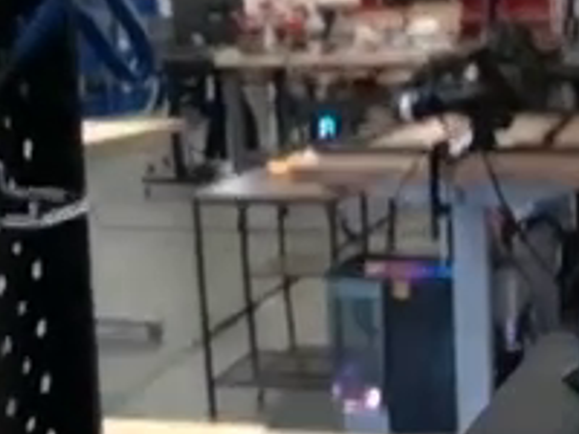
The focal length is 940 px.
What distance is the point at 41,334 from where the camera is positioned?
0.426 metres

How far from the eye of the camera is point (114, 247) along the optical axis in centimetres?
454.8

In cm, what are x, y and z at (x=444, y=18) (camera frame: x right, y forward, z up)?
(85.2, 511.7, 109.3)

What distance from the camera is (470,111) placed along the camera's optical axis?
6.966ft

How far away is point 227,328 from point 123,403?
19.27 inches

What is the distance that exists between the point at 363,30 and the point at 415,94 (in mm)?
3376

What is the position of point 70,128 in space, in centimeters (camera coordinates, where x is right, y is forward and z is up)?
(-8.4, 41.0, 3.6)

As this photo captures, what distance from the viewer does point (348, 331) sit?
8.502ft

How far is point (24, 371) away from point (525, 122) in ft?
6.959

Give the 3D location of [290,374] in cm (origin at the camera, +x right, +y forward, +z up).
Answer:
(1.8, 315.9, -51.5)

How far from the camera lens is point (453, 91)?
2.061 m

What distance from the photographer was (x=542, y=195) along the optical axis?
6.359 feet

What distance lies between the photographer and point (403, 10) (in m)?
5.232

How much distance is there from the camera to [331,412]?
9.239ft

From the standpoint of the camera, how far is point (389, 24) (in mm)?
5208
